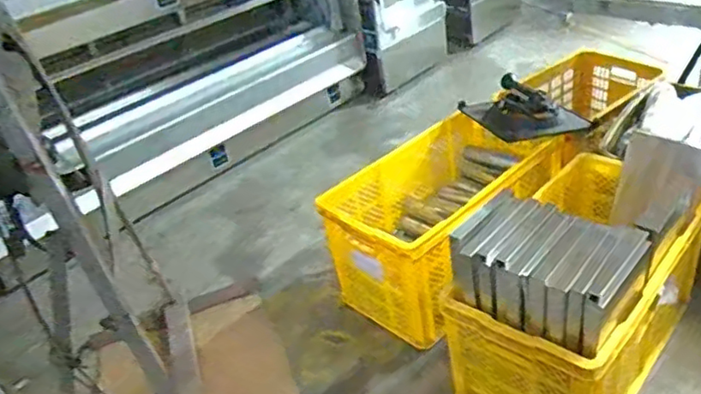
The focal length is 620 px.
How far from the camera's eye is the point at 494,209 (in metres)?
1.23

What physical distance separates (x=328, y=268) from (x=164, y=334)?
0.50 metres

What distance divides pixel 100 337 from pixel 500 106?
49.68 inches

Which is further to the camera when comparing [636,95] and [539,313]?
[636,95]

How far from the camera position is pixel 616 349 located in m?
1.05

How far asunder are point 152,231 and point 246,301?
2.175 feet

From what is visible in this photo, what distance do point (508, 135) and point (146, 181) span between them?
133.1 cm

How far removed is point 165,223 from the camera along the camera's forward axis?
7.756ft

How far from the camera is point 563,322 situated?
3.402 ft

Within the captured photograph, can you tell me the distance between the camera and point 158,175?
2340 millimetres

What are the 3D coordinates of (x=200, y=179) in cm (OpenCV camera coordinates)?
(-56.9, -6.5, 246.7)

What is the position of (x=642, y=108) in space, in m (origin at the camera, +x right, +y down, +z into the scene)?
(0.885, -0.271, 1.788)

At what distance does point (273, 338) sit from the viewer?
1702mm

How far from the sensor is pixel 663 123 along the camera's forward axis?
1.70m

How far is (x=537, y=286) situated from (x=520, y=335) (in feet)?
0.42

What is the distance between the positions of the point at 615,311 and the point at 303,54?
1.96 metres

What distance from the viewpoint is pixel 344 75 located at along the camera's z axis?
2863mm

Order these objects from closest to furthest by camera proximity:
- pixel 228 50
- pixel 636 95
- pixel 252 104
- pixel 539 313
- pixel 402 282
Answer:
pixel 539 313
pixel 402 282
pixel 636 95
pixel 252 104
pixel 228 50

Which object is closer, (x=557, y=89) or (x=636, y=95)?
(x=636, y=95)

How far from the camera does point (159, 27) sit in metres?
2.29

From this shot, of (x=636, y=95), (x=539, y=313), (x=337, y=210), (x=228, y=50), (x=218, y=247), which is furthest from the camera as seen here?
(x=228, y=50)

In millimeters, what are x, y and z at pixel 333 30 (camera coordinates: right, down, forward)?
(-66, -738, 2795)

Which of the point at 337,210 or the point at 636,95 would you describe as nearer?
the point at 337,210
